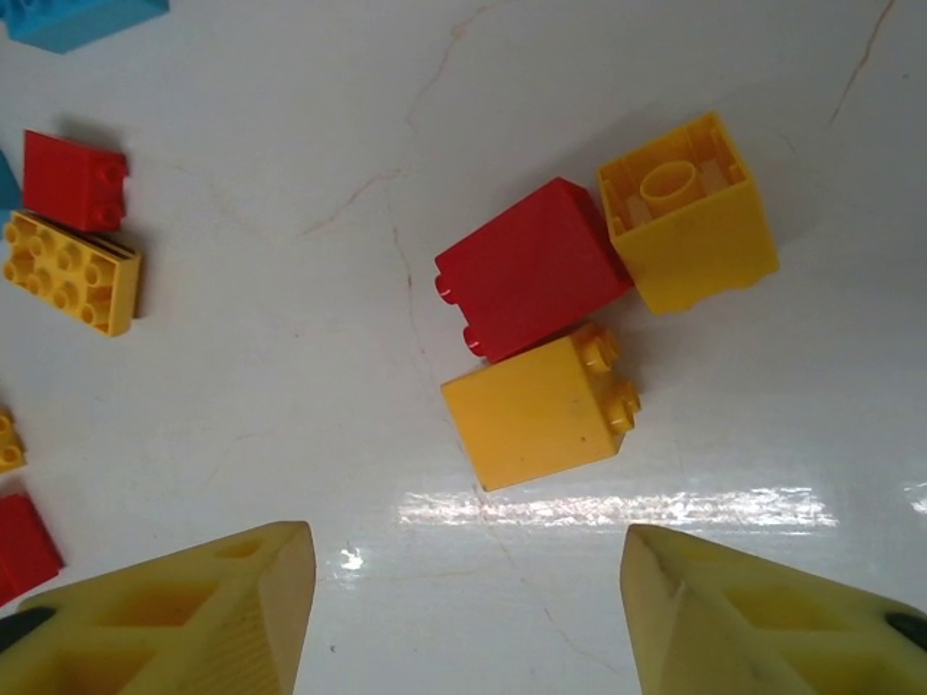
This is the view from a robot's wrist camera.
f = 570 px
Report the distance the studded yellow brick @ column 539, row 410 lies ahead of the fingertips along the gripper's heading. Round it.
2 inches
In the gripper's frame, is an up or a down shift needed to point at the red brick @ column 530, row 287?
Up
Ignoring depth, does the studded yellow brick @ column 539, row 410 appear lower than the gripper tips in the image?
No
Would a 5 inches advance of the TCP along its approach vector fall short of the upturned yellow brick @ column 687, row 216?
No
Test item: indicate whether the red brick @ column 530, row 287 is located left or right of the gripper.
Right
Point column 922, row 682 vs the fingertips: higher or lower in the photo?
Lower
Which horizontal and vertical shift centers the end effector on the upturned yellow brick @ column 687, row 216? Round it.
2 inches to the right, 2 inches up
